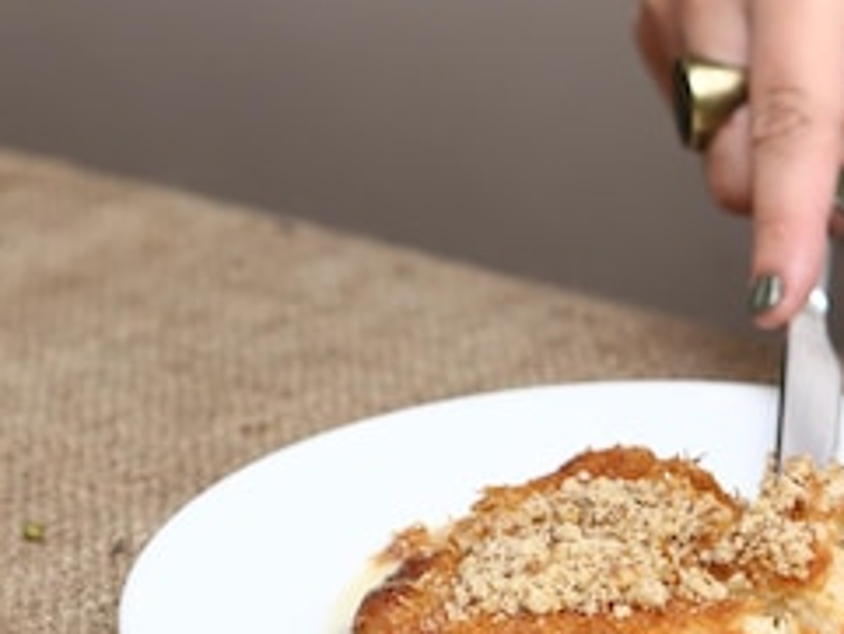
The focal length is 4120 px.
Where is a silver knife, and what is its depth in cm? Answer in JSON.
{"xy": [810, 383], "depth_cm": 106.4}
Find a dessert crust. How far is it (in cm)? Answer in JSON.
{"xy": [667, 597], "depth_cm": 92.7}
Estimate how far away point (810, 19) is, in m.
1.150
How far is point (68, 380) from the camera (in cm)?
114.0
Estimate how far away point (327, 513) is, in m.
1.011
